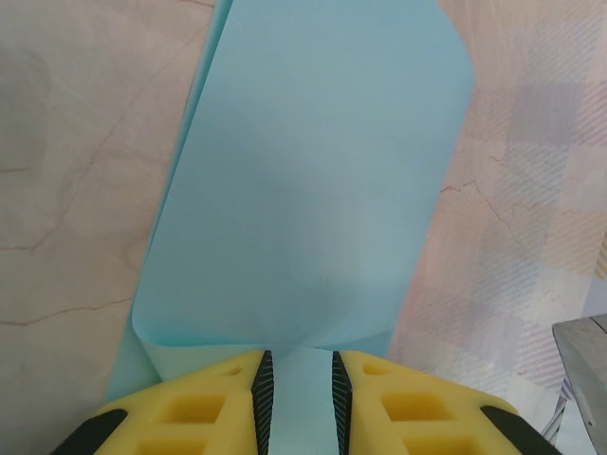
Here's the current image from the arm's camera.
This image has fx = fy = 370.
* **the sheet seen at (313,191) in-plane TCP correction:** 0.3 cm to the right; 4.0 cm up.
* **distance camera to the sheet seen at (313,191):** 9.3 cm.
